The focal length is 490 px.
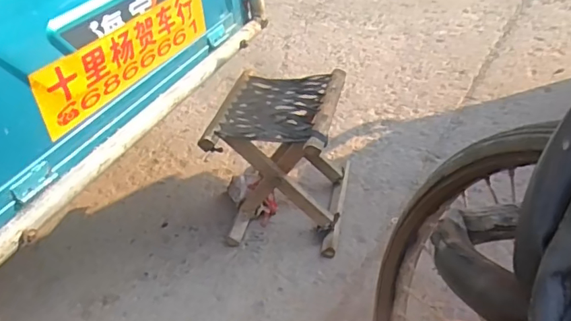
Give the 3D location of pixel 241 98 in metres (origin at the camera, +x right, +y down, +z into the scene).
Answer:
(-0.094, -0.132, 1.046)

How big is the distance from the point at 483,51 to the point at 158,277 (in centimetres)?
132.4

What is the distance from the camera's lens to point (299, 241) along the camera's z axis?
1050mm

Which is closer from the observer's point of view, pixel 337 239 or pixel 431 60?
pixel 337 239

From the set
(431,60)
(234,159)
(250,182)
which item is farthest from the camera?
(431,60)

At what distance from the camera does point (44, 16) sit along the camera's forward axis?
61.8 centimetres

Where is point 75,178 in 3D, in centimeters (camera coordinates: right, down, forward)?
(-28.9, 2.5, 67.4)

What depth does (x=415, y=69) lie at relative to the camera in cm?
164.4

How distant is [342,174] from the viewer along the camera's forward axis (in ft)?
3.784

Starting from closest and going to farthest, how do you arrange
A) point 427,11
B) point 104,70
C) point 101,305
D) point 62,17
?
point 62,17 < point 104,70 < point 101,305 < point 427,11

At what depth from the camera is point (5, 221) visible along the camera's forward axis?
0.616 m

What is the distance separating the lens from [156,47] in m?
0.838

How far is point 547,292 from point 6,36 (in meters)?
0.610

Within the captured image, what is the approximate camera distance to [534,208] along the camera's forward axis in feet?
0.802

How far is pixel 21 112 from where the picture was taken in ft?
2.027

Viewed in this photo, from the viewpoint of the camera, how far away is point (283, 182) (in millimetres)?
1014

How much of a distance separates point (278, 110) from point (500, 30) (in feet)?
4.106

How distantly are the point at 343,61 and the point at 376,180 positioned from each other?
0.709 m

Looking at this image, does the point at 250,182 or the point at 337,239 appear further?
the point at 250,182

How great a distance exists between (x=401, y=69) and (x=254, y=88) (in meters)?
0.746

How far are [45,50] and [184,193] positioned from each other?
646 millimetres

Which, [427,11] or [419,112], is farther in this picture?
[427,11]

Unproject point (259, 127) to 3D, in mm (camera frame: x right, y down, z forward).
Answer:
(-50, -64, 946)
